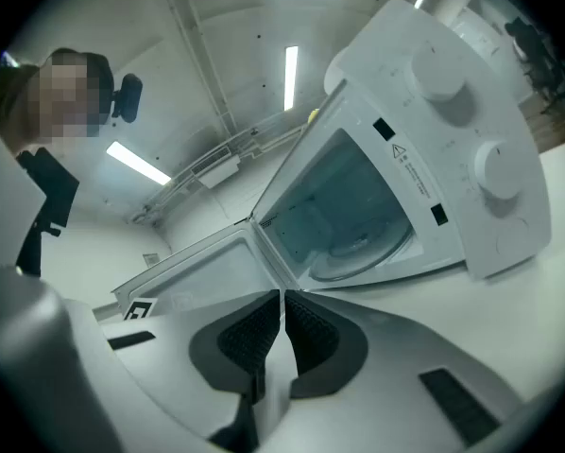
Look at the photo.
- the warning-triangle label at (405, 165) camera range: 4.2 inches
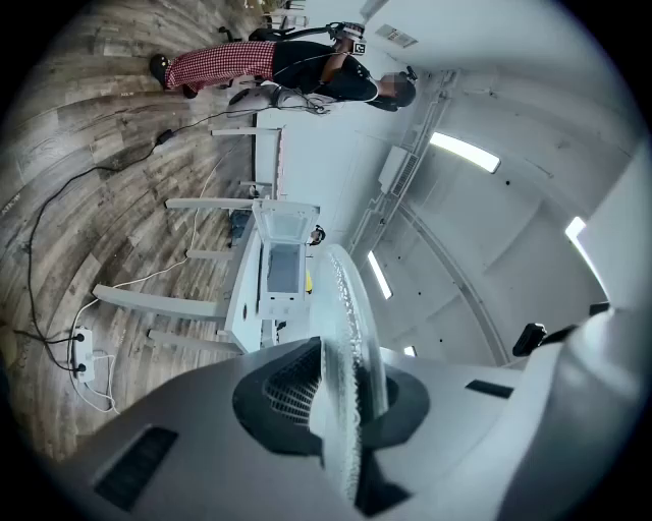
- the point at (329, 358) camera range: 3.8 inches
